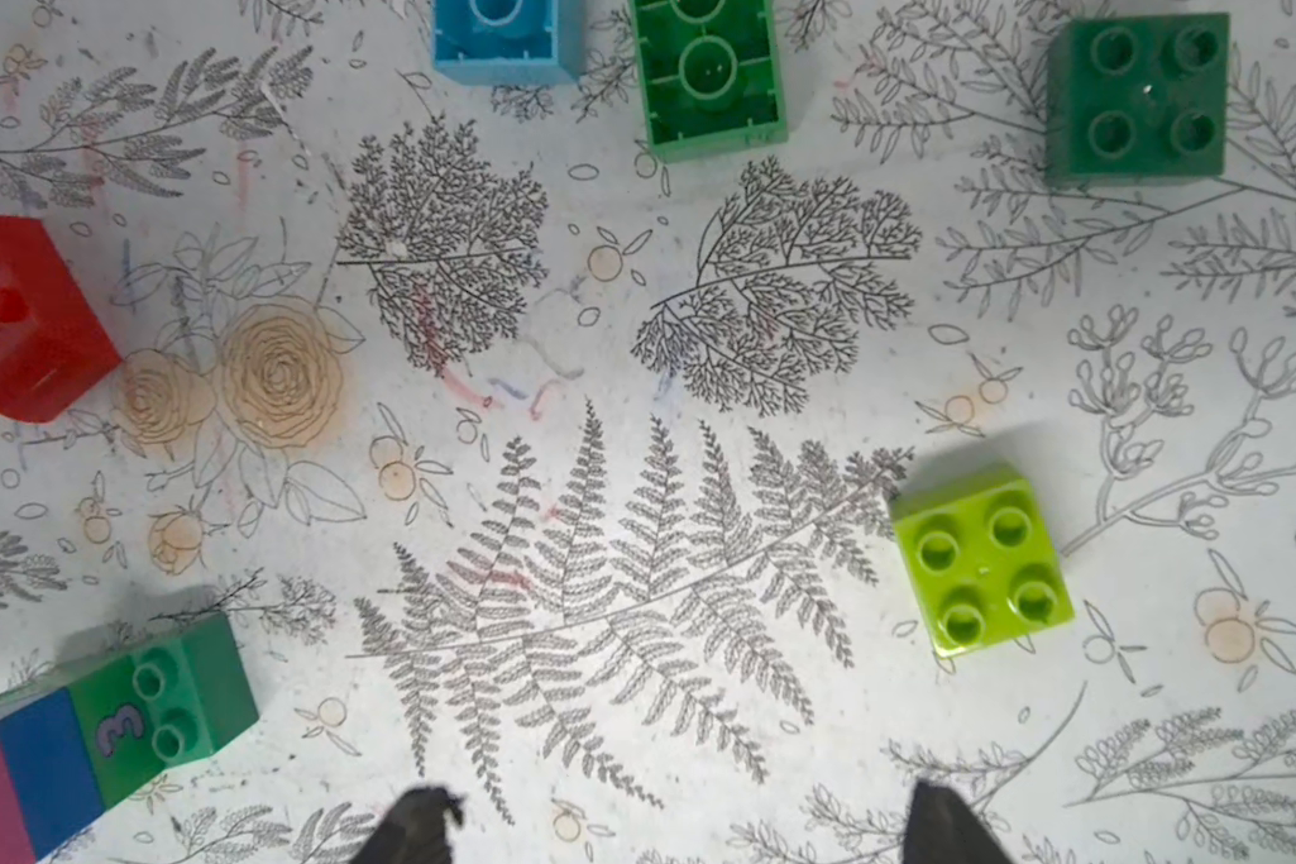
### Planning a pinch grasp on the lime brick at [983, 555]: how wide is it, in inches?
1.2 in.

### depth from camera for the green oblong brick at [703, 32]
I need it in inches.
7.7 in.

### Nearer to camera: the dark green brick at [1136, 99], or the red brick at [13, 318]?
The dark green brick.

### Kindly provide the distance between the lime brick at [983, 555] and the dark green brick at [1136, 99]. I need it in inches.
3.8 in.

